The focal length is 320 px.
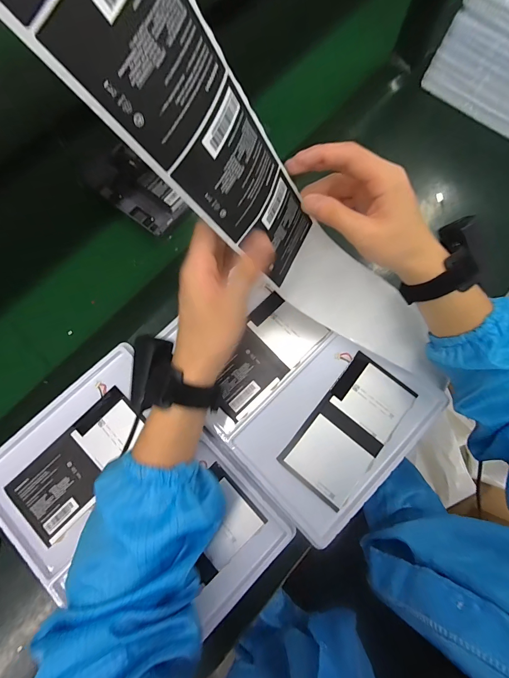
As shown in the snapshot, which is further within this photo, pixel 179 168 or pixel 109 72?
pixel 179 168

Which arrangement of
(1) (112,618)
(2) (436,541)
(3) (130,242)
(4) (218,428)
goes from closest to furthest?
(1) (112,618) < (2) (436,541) < (4) (218,428) < (3) (130,242)

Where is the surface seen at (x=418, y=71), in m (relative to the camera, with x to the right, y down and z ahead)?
(0.277, -0.452, 0.533)

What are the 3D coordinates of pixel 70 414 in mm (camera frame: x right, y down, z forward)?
(-235, 97, 403)

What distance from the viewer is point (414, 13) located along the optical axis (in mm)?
488

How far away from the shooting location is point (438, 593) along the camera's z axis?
248 millimetres

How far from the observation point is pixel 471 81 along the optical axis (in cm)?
50.2

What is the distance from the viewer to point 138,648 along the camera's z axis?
241mm

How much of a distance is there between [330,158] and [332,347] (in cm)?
23.0

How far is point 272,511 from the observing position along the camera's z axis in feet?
1.227

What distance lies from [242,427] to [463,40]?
2.125 feet

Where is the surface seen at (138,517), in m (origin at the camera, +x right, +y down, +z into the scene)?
(-0.087, 0.135, 0.239)

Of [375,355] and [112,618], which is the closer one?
[112,618]

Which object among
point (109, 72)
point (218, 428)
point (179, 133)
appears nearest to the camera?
point (109, 72)

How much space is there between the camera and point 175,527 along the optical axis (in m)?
0.236

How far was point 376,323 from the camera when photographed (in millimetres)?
397

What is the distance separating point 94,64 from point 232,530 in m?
0.425

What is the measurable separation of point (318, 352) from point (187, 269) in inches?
8.90

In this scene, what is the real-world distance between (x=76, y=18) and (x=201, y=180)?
0.095 metres

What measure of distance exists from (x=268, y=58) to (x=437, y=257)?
0.886 metres

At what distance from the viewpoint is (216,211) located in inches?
9.43

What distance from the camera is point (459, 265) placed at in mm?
282

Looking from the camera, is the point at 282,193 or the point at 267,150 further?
the point at 282,193
